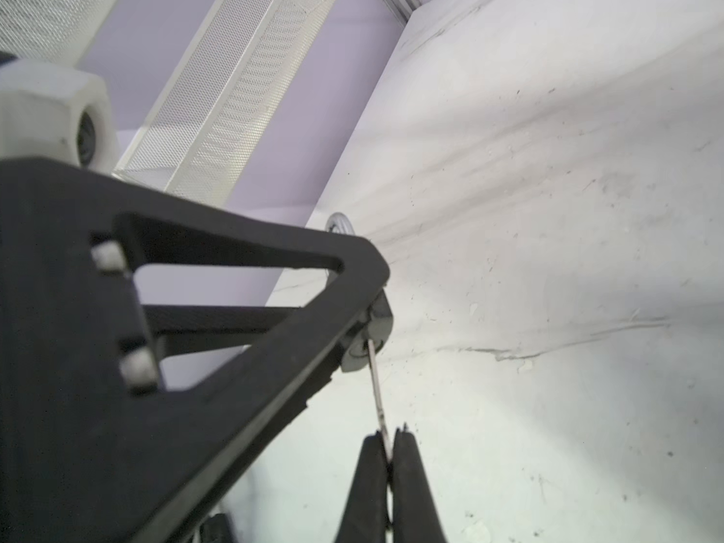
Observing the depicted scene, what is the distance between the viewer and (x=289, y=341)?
68mm

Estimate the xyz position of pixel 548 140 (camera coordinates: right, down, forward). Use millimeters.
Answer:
(151, -99, 251)

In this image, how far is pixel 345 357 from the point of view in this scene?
0.10 metres

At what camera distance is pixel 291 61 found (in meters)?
0.39

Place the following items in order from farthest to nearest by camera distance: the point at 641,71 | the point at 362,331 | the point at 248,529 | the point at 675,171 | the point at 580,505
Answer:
1. the point at 248,529
2. the point at 641,71
3. the point at 675,171
4. the point at 580,505
5. the point at 362,331

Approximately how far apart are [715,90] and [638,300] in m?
0.13

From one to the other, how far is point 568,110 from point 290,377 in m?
0.29

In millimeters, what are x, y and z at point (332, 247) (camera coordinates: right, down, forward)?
(-8, -6, 92)

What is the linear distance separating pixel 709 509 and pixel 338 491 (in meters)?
0.23

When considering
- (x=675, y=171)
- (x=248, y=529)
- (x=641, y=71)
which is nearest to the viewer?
(x=675, y=171)

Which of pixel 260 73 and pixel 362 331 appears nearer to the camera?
pixel 362 331

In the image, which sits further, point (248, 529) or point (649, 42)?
point (248, 529)

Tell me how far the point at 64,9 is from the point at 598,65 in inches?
19.42

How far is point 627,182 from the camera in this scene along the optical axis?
0.641 feet

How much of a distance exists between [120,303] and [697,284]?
23.0 cm

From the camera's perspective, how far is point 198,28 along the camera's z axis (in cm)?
42.8

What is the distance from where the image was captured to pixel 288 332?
0.07m

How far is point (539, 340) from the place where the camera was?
200mm

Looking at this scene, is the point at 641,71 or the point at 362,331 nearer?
the point at 362,331

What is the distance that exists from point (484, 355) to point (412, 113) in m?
0.32

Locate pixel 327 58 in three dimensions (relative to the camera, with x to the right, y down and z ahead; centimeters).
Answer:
(-5.4, -32.8, 53.6)

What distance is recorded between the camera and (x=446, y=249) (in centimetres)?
28.8

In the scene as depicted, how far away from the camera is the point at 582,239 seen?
20.3cm
